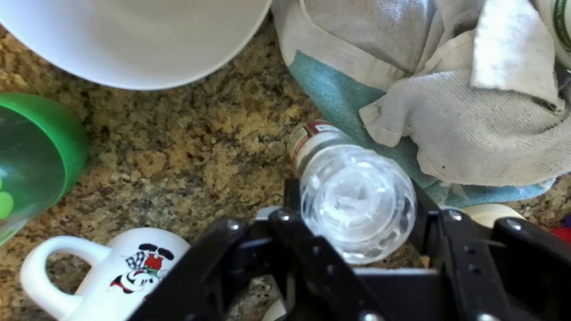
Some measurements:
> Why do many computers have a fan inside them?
The fan moves air past hot parts such as the processor to keep them from overheating.
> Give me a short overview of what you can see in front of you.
I'm looking down at a speckled brown countertop, with a container with a clear, round top near my dark gripper. Around it are a white bowl, a green cup, a white mug with a cartoon character on it, and a pale cloth with a teal section.
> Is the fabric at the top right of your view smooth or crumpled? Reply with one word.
Crumpled
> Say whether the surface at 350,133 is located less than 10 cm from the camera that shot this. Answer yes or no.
No.
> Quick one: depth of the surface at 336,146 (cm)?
17.5 cm.
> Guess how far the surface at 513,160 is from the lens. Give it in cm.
20.1 cm.
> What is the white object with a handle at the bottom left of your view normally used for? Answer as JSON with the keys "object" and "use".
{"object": "mug", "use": "holding drinks such as coffee or tea"}
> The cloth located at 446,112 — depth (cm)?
20.2 cm.
